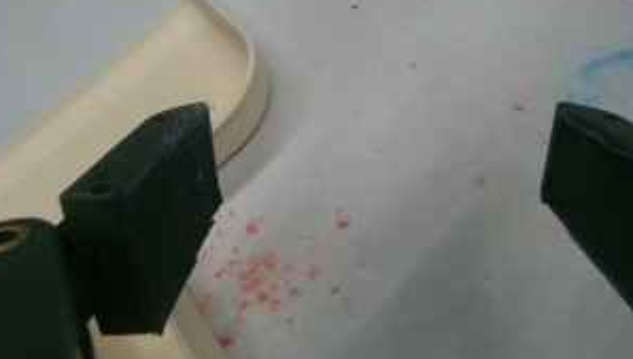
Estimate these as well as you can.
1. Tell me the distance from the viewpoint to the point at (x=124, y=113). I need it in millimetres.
209 mm.
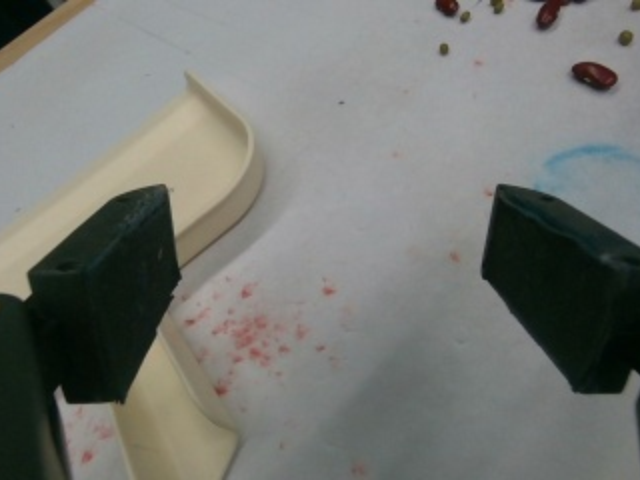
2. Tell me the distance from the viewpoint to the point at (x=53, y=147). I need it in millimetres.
254 mm.
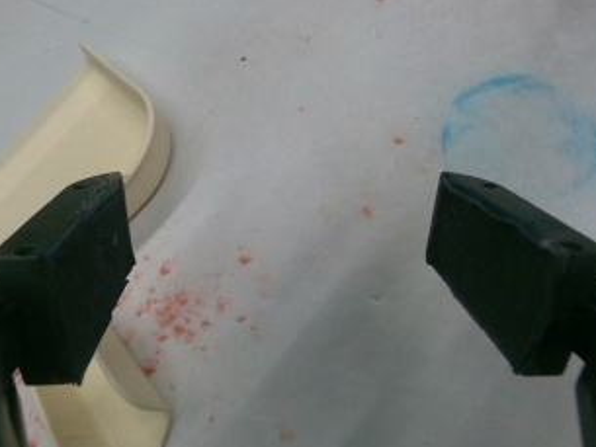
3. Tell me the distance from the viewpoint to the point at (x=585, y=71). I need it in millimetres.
147 mm.
